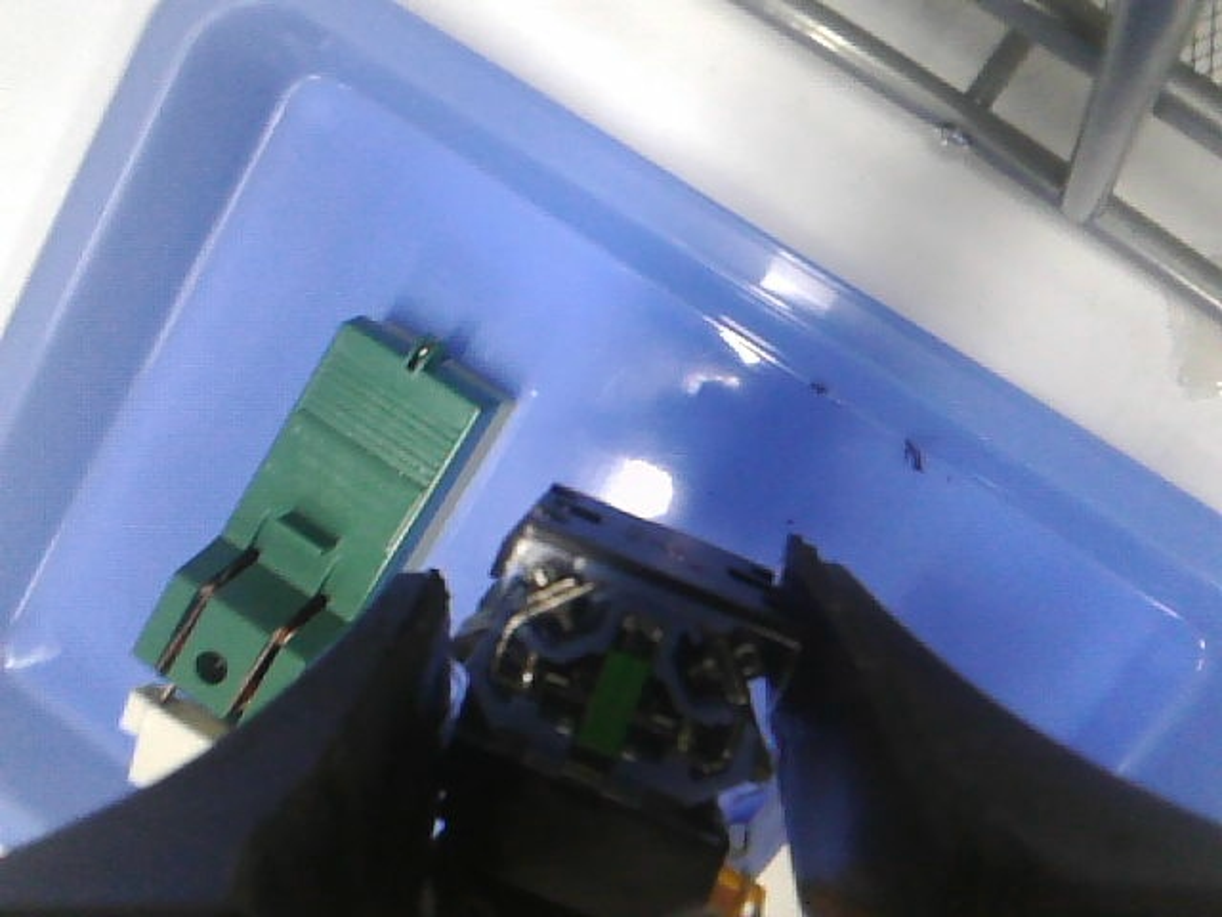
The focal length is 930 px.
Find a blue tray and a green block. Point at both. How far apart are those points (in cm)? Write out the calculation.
Blue tray: pixel (308, 163), depth ≈ 26.4 cm
Green block: pixel (388, 421), depth ≈ 23.7 cm
Gap in the image plane ≈ 7.8 cm
Depth gap = 26.4 - 23.7 = 2.7 cm
Total distance = √(gap in the image plane² + depth gap²) = √(7.8² + 2.7²) = 8.3 cm
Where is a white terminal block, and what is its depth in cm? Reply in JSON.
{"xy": [172, 726], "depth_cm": 24.3}
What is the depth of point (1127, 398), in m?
0.236
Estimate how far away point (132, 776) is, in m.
0.249
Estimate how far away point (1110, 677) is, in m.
0.241
